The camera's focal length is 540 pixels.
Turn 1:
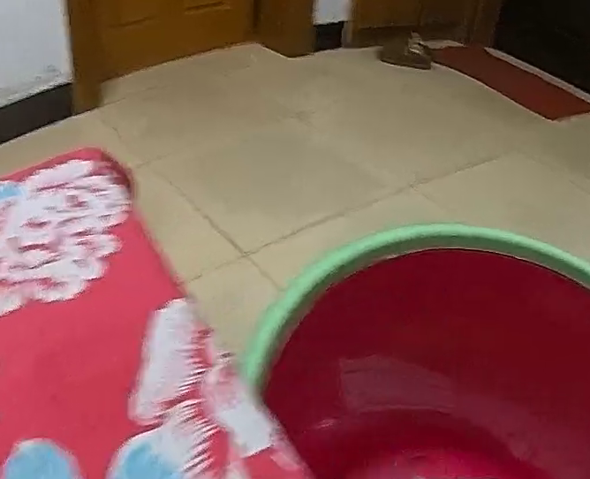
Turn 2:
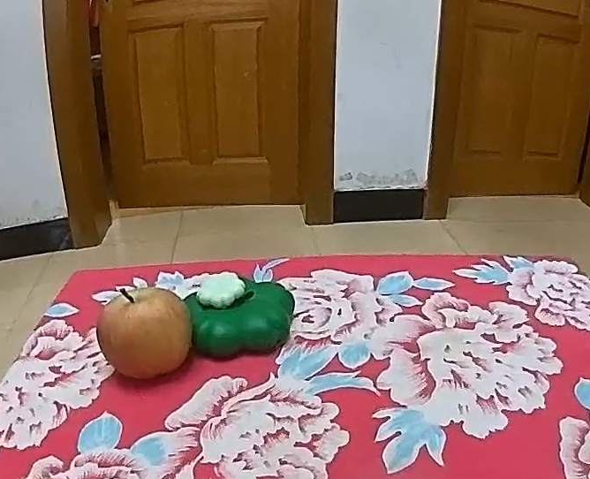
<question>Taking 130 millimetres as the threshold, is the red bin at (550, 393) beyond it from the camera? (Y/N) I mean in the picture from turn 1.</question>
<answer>Y.</answer>
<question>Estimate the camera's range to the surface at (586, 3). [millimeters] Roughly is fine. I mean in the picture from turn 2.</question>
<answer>Around 2009 millimetres.</answer>
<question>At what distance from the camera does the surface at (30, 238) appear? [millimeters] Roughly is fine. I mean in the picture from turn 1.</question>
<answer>Around 278 millimetres.</answer>
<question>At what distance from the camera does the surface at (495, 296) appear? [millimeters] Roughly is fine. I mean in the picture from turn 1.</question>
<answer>Around 304 millimetres.</answer>
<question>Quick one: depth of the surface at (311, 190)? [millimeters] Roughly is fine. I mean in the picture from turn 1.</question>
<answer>Around 1362 millimetres.</answer>
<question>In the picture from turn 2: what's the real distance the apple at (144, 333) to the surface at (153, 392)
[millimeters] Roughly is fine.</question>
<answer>Around 47 millimetres.</answer>
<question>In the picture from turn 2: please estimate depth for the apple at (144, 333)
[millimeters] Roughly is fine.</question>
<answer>Around 362 millimetres.</answer>
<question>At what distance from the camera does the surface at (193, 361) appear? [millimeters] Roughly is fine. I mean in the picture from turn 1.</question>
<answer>Around 212 millimetres.</answer>
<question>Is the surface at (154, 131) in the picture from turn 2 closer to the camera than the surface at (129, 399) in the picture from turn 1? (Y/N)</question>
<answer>N.</answer>
